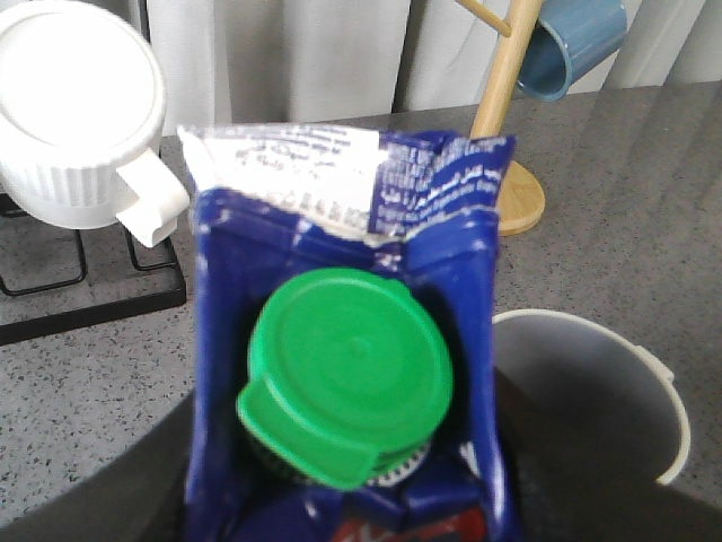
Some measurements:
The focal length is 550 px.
Input: The green cap near (346,392) doesn't move. Which way, right or left, does the cup need to travel in the image to reach it?
Output: right
Input: Is the green cap near (346,392) at a larger or smaller distance from the camera than the cup? Say farther or closer.
Output: closer
Input: Is the green cap near (346,392) too wide for a 2 cm grip?
Output: yes
Input: in the photo, does the cup have to go down or up to get to the green cap near (346,392)?
Output: down
